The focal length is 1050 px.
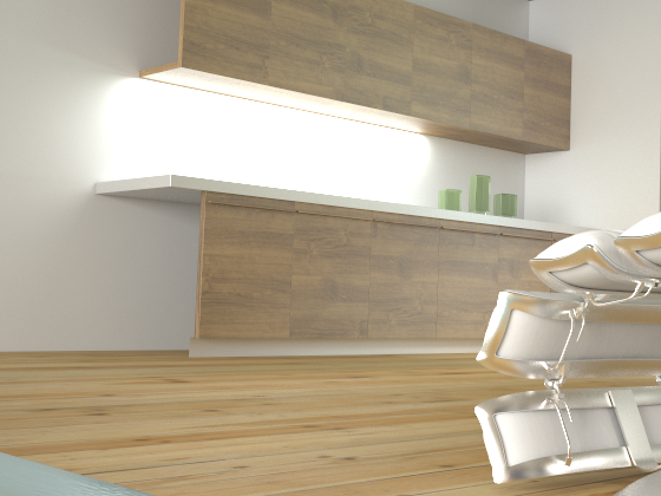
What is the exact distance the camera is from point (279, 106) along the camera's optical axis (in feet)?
19.2

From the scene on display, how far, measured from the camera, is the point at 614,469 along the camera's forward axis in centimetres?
165

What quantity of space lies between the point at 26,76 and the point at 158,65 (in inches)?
27.7

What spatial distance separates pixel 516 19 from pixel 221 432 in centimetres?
566

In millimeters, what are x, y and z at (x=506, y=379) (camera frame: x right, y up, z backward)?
(666, -497, -3921)

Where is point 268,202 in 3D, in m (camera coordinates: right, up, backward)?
(-0.29, 0.22, -4.98)

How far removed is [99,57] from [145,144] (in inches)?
18.7

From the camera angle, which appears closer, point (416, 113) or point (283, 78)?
point (283, 78)

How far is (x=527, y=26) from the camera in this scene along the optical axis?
288 inches

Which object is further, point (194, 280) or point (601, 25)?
point (601, 25)

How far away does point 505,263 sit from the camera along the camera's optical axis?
6131 millimetres

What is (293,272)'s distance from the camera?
5074 millimetres

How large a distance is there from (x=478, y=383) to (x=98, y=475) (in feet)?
7.41

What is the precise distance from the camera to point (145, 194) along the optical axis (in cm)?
502

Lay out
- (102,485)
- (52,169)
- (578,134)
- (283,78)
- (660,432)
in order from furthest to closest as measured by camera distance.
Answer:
(578,134)
(283,78)
(52,169)
(660,432)
(102,485)

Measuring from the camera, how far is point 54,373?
11.8 ft

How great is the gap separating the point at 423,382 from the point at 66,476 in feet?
7.23

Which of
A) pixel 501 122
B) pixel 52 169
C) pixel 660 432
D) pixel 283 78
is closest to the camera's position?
pixel 660 432

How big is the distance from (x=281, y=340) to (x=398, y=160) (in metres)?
1.79

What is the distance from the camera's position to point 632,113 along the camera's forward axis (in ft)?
21.8

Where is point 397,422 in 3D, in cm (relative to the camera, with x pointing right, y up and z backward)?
(16, -40, -243)

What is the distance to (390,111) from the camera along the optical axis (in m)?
5.88
